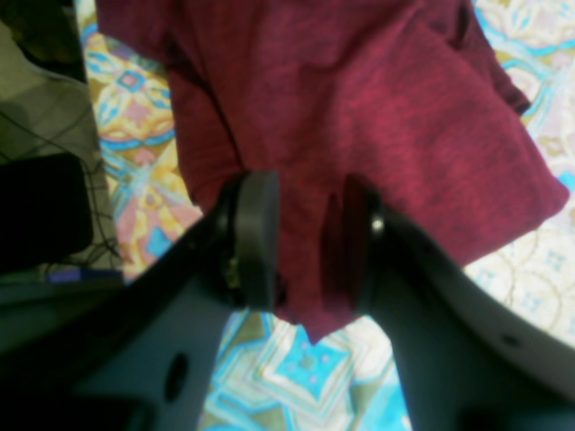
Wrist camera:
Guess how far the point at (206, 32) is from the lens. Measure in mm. 191 millimeters
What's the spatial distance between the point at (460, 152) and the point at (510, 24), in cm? 9.7 centimeters
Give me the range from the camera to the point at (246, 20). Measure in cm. 19.2 centimeters
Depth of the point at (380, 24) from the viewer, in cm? 19.0 centimeters
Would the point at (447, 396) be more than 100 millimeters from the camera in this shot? no
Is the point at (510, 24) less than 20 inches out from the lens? yes
